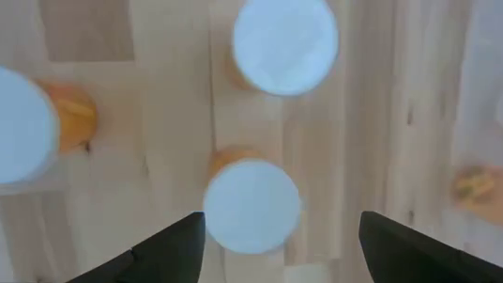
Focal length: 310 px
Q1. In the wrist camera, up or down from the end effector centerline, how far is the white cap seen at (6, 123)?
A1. up 0.032 meters

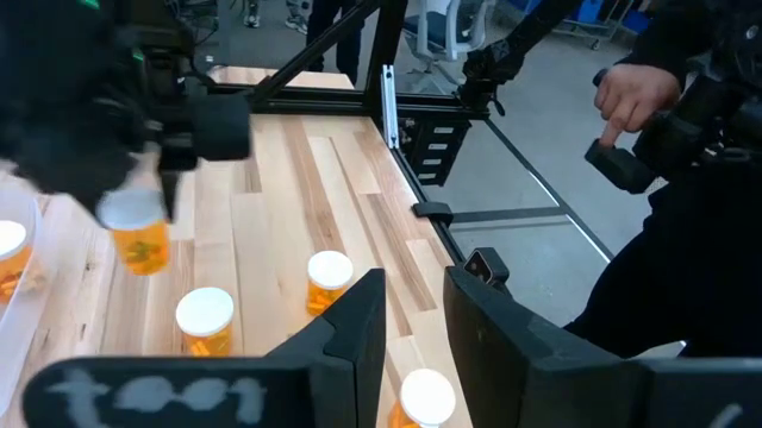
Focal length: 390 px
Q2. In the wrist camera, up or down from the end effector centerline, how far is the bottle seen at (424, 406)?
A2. down 0.193 meters

